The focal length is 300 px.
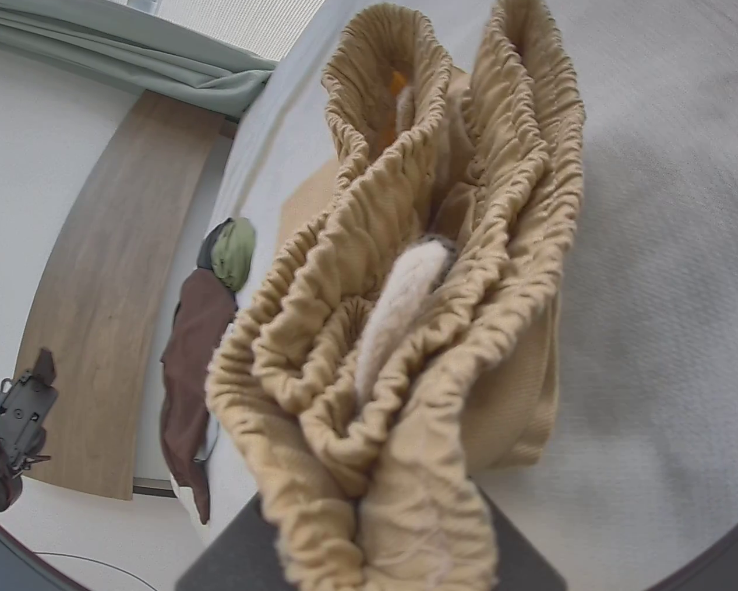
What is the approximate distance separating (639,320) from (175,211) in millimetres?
1188

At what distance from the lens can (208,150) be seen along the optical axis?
1.061 m

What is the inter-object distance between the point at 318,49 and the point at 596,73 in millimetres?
601

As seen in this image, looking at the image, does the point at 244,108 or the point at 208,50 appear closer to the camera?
the point at 208,50

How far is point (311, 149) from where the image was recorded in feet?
1.102

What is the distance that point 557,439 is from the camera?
0.091 metres

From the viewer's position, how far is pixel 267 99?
2.598 ft

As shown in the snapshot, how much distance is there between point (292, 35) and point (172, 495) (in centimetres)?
160.9

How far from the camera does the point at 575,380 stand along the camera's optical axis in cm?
9.0

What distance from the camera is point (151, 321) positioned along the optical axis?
805mm

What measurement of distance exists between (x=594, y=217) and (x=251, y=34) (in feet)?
4.424

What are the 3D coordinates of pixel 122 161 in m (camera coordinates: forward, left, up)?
(0.833, 0.902, 0.455)

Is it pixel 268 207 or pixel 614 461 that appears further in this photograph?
pixel 268 207

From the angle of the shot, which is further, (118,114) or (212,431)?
(118,114)

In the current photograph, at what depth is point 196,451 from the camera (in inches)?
15.44

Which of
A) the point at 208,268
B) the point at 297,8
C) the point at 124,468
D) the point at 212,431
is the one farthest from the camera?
the point at 297,8

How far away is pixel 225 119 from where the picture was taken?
114.8 cm

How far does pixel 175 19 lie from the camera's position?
727mm

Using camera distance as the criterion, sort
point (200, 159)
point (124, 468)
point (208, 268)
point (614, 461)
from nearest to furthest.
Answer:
point (614, 461)
point (208, 268)
point (124, 468)
point (200, 159)

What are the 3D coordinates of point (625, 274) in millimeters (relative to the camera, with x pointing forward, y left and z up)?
(81, -85, 4)

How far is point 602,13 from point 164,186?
48.38 inches

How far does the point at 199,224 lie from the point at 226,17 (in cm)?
80.8

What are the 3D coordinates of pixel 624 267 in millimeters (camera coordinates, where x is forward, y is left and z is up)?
(82, -85, 7)
